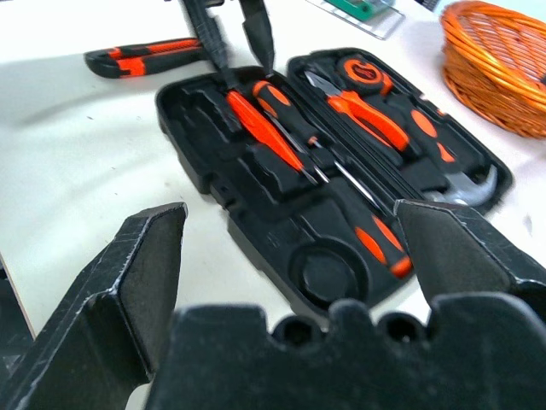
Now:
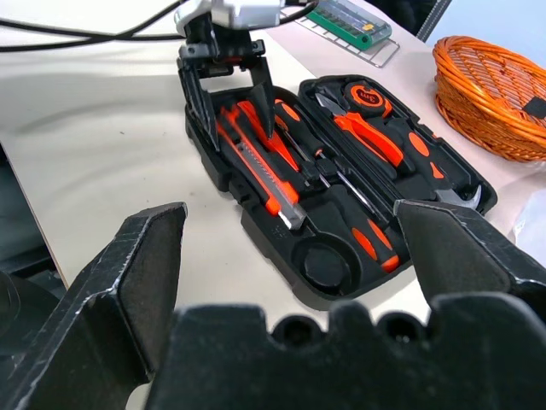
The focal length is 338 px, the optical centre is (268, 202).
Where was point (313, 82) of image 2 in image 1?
[302, 59]
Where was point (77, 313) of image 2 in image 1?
on the gripper
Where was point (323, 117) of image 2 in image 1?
[316, 99]
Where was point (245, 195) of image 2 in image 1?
[230, 199]
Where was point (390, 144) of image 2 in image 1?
[392, 126]
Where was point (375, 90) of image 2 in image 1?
[372, 64]
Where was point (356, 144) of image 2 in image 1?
[355, 129]
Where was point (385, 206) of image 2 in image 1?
[391, 198]
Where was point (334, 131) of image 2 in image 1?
[329, 115]
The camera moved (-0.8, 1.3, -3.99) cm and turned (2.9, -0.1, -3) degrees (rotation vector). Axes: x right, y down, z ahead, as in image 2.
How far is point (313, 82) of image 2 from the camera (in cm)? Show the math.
In image 1: (302, 59)
Lens distortion: small
Corrected for the turn = (302, 59) rotated by (-2.9, 0.1, 3) degrees = (309, 81)
Parallax in x = 309 - 313 = -4 px, too small to triangulate
Depth ≈ 40.8 cm
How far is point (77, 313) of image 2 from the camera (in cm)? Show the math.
In image 1: it moves with the camera, so can't triangulate
Depth ≈ 5.5 cm
